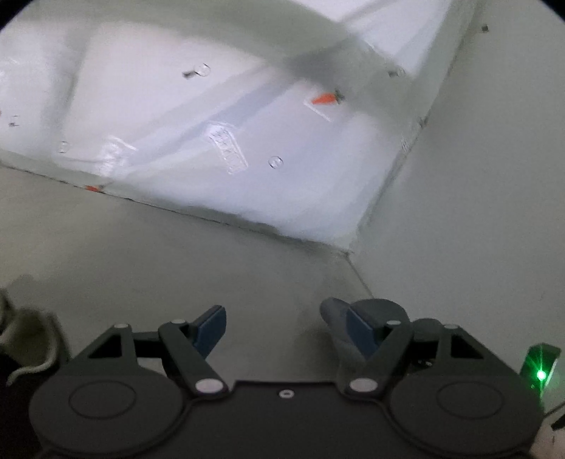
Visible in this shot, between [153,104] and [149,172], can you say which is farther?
[149,172]

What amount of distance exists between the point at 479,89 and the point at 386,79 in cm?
27.5

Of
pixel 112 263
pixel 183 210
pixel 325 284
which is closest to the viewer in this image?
pixel 112 263

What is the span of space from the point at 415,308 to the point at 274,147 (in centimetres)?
51.4

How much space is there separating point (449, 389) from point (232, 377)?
13.83 inches

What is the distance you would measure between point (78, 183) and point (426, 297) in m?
0.894

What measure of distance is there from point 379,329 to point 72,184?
2.321 ft

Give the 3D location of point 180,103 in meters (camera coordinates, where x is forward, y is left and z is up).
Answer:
(0.466, 0.227, 0.306)

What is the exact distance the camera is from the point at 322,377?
42.2cm

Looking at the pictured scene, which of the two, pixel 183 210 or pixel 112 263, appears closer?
pixel 112 263

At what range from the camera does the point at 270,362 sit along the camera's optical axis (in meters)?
0.402

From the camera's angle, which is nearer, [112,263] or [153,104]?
[112,263]

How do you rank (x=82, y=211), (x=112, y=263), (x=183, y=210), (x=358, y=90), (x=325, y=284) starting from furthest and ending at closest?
1. (x=325, y=284)
2. (x=183, y=210)
3. (x=358, y=90)
4. (x=82, y=211)
5. (x=112, y=263)

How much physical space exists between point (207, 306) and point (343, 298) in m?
0.374

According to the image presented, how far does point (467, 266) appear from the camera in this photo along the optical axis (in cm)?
47.8

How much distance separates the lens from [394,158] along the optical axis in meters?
0.662

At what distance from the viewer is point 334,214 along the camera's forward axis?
2.390ft

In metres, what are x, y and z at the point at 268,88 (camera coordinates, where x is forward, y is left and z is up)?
(0.490, 0.039, 0.342)

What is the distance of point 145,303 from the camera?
1.221 feet

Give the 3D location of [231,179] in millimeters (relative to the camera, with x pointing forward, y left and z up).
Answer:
(600, 131, 161)

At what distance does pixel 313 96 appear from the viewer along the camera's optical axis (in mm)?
520

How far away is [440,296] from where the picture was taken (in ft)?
1.715

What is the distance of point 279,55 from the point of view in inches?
17.64
